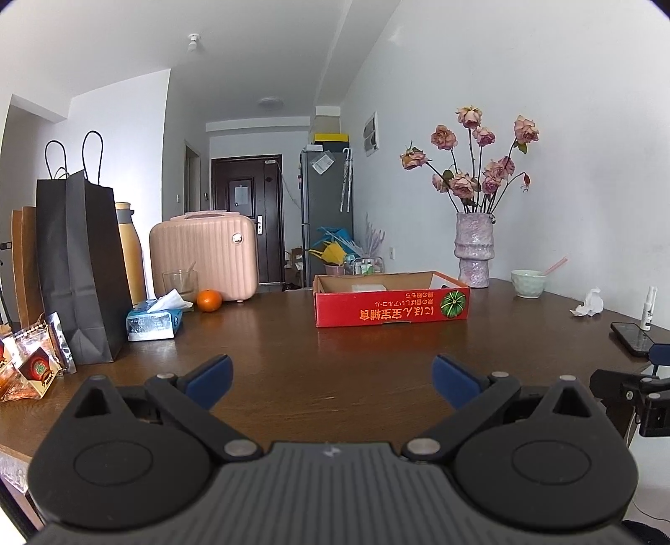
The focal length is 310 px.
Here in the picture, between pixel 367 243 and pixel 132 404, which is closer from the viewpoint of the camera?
pixel 132 404

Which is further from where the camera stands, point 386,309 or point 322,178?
point 322,178

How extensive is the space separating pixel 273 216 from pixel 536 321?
474.5 centimetres

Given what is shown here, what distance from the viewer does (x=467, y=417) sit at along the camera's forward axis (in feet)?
0.23

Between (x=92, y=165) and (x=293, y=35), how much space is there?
236.1cm

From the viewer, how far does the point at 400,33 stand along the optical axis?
1633 millimetres

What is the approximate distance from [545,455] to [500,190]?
1.21 m

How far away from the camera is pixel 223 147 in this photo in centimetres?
459.1

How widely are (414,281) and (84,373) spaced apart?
784 millimetres

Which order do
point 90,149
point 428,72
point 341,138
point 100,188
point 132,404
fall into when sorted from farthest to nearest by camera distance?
point 341,138 > point 90,149 > point 428,72 > point 100,188 > point 132,404

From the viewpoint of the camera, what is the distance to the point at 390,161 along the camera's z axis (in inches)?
87.32

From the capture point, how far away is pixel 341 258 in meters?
2.99

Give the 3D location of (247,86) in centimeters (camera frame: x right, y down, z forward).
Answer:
(-103.3, -230.4, 312.0)

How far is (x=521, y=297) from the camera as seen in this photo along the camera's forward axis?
779 mm

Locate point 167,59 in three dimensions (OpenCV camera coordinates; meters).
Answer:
(-1.621, -2.137, 2.160)

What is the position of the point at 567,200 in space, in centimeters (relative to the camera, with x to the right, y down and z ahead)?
(69.2, -23.4, 71.8)

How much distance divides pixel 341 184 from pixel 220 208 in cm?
239.5

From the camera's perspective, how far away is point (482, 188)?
833 mm

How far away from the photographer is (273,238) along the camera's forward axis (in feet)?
16.42

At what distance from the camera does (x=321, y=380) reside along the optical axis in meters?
0.40

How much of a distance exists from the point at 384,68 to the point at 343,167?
1.37 m

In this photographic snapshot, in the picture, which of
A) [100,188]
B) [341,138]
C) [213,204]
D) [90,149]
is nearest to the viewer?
[100,188]

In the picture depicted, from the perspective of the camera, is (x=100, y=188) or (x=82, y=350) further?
(x=100, y=188)
